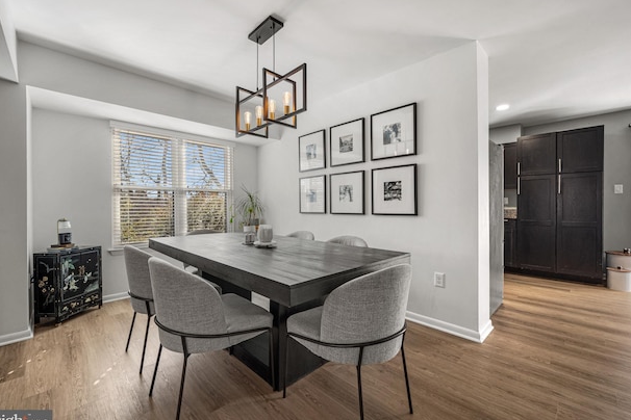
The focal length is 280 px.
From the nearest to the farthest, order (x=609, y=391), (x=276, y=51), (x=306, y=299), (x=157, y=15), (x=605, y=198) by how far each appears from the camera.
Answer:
(x=306, y=299), (x=609, y=391), (x=157, y=15), (x=276, y=51), (x=605, y=198)

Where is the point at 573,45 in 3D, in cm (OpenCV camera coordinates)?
(227, -145, 248)

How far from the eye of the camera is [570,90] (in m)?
3.47

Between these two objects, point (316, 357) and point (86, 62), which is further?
point (86, 62)

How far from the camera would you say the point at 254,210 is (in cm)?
477

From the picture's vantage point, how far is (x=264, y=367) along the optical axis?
1809 mm

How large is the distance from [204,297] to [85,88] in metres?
2.73

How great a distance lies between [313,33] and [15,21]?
7.52ft

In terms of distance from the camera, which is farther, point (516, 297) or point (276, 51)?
point (516, 297)

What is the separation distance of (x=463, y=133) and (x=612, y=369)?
6.59 feet

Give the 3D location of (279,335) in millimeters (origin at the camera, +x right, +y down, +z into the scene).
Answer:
(-218, 760, 1681)

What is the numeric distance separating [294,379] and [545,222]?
468 centimetres

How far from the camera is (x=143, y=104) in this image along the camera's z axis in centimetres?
309

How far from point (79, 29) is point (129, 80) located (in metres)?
0.77

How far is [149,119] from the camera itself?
340 cm

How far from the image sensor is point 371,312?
1.24 meters

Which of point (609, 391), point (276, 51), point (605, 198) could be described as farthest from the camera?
point (605, 198)

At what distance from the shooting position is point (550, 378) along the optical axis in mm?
1849

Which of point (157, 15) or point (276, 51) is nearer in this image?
point (157, 15)

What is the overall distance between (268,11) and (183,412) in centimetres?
267

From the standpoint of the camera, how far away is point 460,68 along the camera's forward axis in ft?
8.13

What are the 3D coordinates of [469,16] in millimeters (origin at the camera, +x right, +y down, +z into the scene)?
(1147, -1450, 2099)

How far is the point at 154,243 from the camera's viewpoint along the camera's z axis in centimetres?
243
